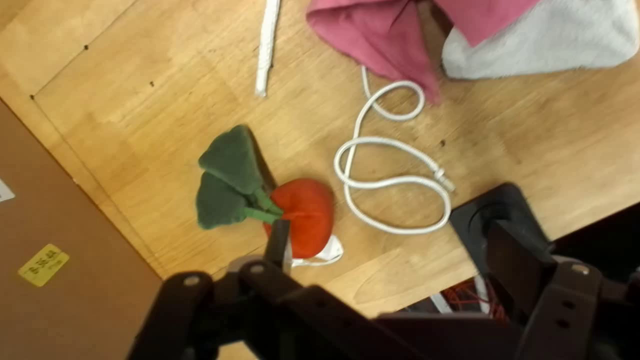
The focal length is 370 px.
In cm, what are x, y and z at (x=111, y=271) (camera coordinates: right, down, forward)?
(-24.4, 10.4, 42.7)

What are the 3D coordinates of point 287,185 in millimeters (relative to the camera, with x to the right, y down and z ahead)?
(-36, 3, 387)

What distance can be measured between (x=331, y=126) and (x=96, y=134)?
0.964 feet

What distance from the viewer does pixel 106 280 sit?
41.3cm

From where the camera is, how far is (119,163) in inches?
18.07

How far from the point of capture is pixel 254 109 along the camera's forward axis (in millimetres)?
410

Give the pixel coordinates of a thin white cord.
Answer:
(395, 182)

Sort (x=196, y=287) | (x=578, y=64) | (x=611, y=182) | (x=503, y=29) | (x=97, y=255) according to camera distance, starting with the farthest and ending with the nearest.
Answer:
(x=97, y=255), (x=611, y=182), (x=578, y=64), (x=503, y=29), (x=196, y=287)

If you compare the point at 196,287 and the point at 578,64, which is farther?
the point at 578,64

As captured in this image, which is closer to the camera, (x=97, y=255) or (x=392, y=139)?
(x=392, y=139)

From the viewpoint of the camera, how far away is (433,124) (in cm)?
37.8

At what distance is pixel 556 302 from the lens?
0.092m

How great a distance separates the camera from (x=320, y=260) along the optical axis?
43.7 centimetres

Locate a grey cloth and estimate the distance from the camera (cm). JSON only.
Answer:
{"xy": [540, 44], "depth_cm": 30.2}

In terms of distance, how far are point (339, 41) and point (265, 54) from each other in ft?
0.262

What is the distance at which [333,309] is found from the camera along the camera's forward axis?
0.292 feet

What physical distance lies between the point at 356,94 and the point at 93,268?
1.138 feet

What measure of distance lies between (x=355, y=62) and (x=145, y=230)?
33.8 centimetres

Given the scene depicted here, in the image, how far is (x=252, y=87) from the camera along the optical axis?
40.4 cm
